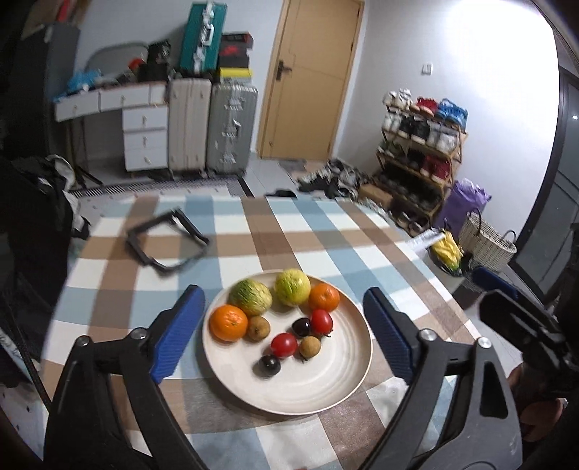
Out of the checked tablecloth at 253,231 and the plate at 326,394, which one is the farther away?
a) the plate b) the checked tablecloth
b

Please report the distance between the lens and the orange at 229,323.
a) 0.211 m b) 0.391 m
a

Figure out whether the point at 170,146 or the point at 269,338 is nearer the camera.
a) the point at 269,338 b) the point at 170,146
a

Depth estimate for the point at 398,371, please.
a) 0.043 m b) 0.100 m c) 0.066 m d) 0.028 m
c

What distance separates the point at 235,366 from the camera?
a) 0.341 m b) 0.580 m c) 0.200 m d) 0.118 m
c

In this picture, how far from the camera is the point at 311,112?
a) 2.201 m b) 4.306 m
a

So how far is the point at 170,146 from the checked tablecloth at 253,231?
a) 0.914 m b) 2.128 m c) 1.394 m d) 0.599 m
c

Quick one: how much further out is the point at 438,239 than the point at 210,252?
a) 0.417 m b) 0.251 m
a

